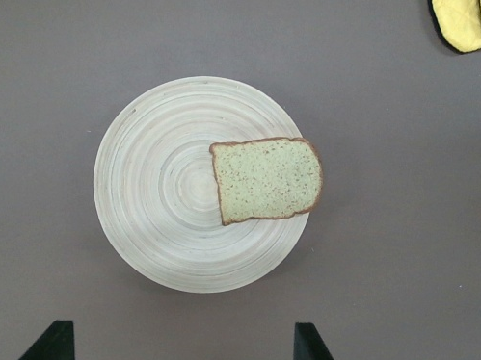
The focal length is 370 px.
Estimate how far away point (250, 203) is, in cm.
51.5
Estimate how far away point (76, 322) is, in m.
0.57
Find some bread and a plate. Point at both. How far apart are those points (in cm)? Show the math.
Bread: pixel (269, 177), depth ≈ 50.1 cm
Plate: pixel (153, 179), depth ≈ 53.5 cm
Gap in the image plane ≈ 16.0 cm
Depth gap = 53.5 − 50.1 = 3.4 cm
Straight-line distance = √(gap in the image plane² + depth gap²) = √(16.0² + 3.4²) = 16.4 cm
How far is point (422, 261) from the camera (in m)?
0.56
